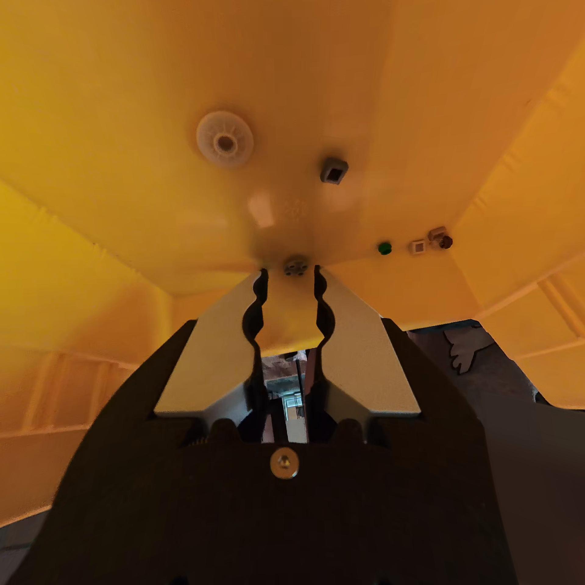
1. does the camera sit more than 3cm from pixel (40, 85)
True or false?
true
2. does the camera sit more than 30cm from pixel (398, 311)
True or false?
false
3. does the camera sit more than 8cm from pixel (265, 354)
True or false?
true
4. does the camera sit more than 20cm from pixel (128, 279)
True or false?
false
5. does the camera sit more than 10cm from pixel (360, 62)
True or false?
false
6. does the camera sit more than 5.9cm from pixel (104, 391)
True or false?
true
